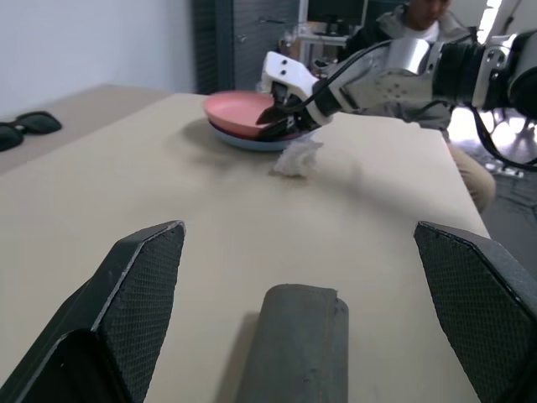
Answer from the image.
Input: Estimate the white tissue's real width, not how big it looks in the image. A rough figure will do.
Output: 4 cm.
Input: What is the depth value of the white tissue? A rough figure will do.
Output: 43 cm.
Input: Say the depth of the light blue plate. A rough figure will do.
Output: 50 cm.
